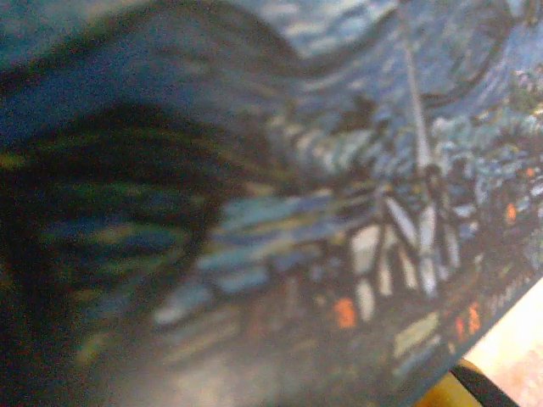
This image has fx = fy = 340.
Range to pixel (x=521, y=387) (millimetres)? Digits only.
241

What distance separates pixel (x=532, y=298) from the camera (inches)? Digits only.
10.1

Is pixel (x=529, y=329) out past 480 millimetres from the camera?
Nope.

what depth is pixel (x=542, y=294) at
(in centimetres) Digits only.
26.7

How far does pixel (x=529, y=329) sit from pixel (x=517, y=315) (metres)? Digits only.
0.025

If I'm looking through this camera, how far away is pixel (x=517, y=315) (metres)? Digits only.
0.240

